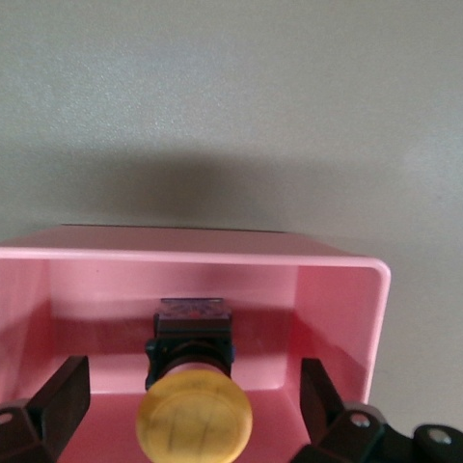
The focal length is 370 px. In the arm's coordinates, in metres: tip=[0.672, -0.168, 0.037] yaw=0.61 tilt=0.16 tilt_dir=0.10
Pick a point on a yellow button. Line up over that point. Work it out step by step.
Yellow button: at (194, 415)
Where the gripper would land: (198, 368)
Gap right in the image ≈ -0.004 m
Gap up in the image ≈ 0.011 m, ignoring height (the point only appears below the landing spot because of the viewpoint)
Image right, in the arm's axes = (cos(yaw), sin(yaw)) = (cos(0.61), sin(0.61)) = (0.820, 0.573)
Image up, in the arm's axes = (-sin(yaw), cos(yaw)) = (-0.573, 0.820)
Move = gap right · image right + gap up · image up = -0.004 · (0.820, 0.573) + 0.011 · (-0.573, 0.820) = (-0.010, 0.007) m
Target = tip + move = (0.672, -0.168) + (-0.010, 0.007) = (0.662, -0.161) m
Length of the move = √((-0.010)² + 0.007²) = 0.012 m
Lined up to begin with (within 0.02 m)? 0.012 < 0.02, so yes
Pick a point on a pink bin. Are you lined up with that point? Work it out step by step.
Pink bin: at (45, 296)
Where the gripper would land: (198, 368)
Gap right in the image ≈ -0.070 m
Gap up in the image ≈ 0.027 m
Image right, in the arm's axes = (cos(yaw), sin(yaw)) = (cos(0.61), sin(0.61)) = (0.820, 0.573)
Image up, in the arm's axes = (-sin(yaw), cos(yaw)) = (-0.573, 0.820)
Move = gap right · image right + gap up · image up = -0.070 · (0.820, 0.573) + 0.027 · (-0.573, 0.820) = (-0.073, -0.018) m
Target = tip + move = (0.672, -0.168) + (-0.073, -0.018) = (0.599, -0.186) m
Length of the move = √((-0.073)² + (-0.018)²) = 0.075 m
Lined up (within 0.02 m)? 0.075 ≥ 0.02, so no
